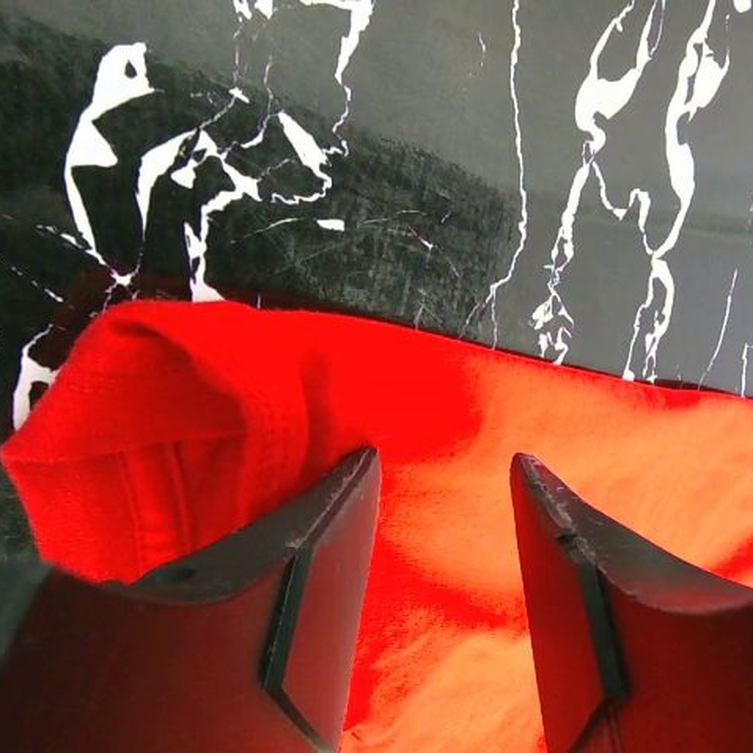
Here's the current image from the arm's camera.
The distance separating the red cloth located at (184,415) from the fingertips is 0.059m.
